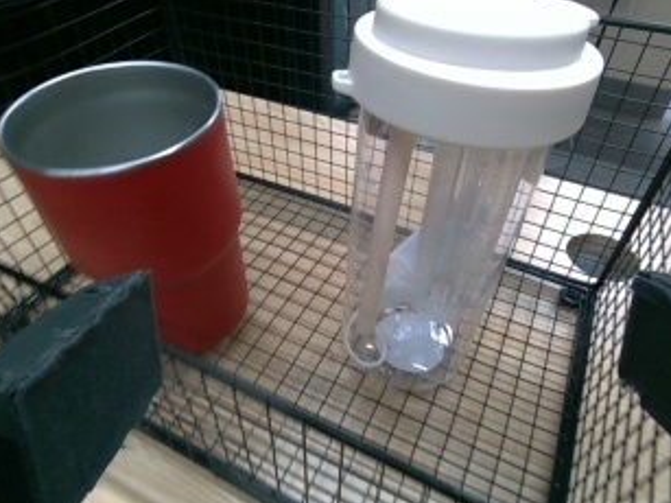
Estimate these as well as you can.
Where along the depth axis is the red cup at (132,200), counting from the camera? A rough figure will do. around 7 inches
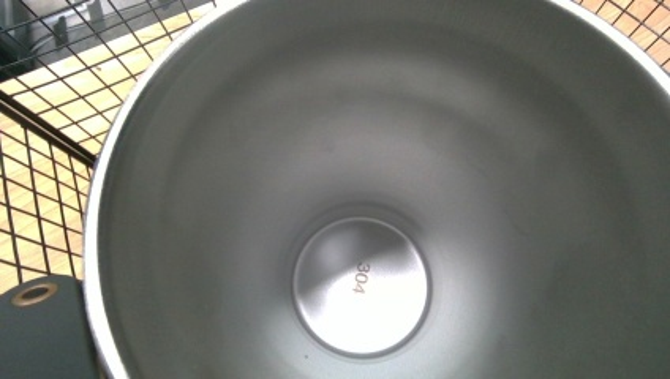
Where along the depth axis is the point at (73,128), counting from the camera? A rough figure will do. around 10 inches
